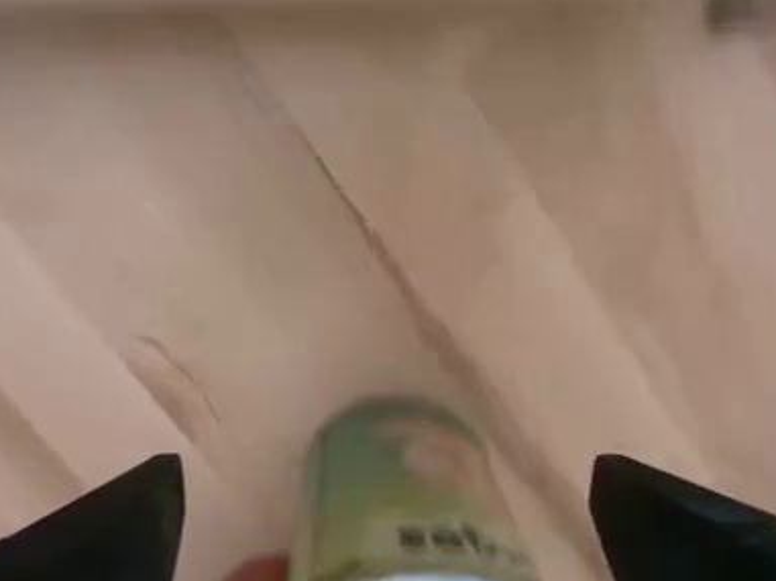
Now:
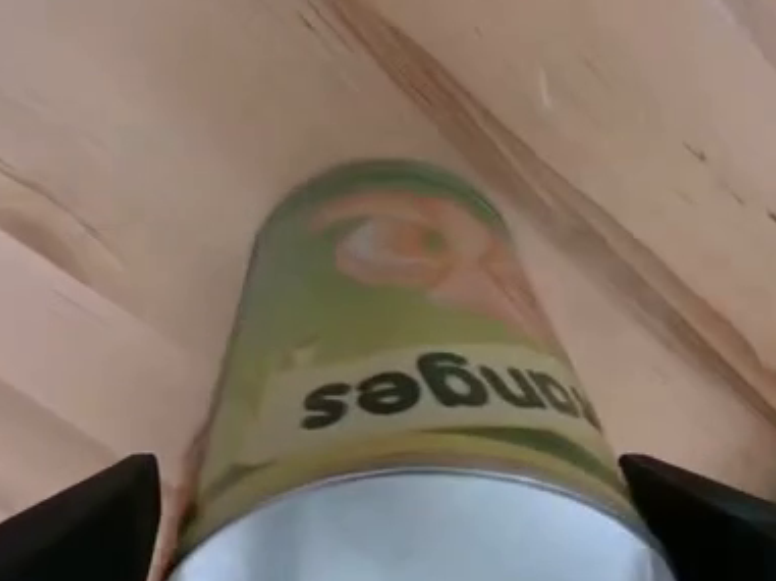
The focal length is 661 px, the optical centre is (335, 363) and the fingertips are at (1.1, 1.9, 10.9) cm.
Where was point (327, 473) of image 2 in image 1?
[412, 575]
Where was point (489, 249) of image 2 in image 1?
[483, 470]
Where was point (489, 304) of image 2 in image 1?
[487, 502]
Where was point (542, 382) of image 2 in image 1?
[517, 554]
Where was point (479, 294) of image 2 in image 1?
[481, 495]
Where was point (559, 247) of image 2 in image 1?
[519, 477]
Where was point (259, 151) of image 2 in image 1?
[335, 374]
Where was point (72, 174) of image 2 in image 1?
[212, 368]
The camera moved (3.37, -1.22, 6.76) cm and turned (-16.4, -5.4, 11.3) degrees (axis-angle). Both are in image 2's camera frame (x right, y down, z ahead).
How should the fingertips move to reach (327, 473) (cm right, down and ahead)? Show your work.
In image 1: (412, 575)
Lens distortion: small
With the camera's turn undone = (412, 575) rotated by (16.4, 5.4, -11.3) degrees = (492, 357)
Parallax in x = 492 - 327 = 165 px
Pixels from centre = 492 - 335 = 157 px
Depth = (focal length * move right - pixels from centre * move ahead) / parallax = (661 * 3.37 - 157 * 6.76) / 165 = (2227.57 - 1061.32) / 165 = 1166.25 / 165 = 7.1 cm
Right of the camera = (x - centre x) * depth / focal length = (327 - 335) * 7.1 / 661 = -0.1 cm
Down from the camera = (y - centre y) * depth / focal length = (473 - 363) * 7.1 / 661 = 1.2 cm
From the fingertips = (right, down, depth) - fingertips = (-0.1, 1.2, 7.1) - (1.1, 1.9, 10.9) = (-1.2, -0.7, -3.8) cm
Between the fingers? no
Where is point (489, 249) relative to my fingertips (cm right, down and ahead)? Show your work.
In image 1: (483, 470)
Lens distortion: small
With the camera's turn undone = (483, 470) rotated by (16.4, 5.4, -11.3) degrees = (550, 242)
Parallax in x = 550 - 489 = 61 px
Pixels from centre = 550 - 335 = 215 px
Depth = (focal length * move right - pixels from centre * move ahead) / parallax = (661 * 3.37 - 215 * 6.76) / 61 = (2227.57 - 1453.4) / 61 = 774.17 / 61 = 12.7 cm
Right of the camera = (x - centre x) * depth / focal length = (489 - 335) * 12.7 / 661 = 3.0 cm
Down from the camera = (y - centre y) * depth / focal length = (249 - 363) * 12.7 / 661 = -2.2 cm
From the fingertips = (right, down, depth) - fingertips = (3.0, -2.2, 12.7) - (1.1, 1.9, 10.9) = (1.9, -4.1, 1.8) cm
Between the fingers? no
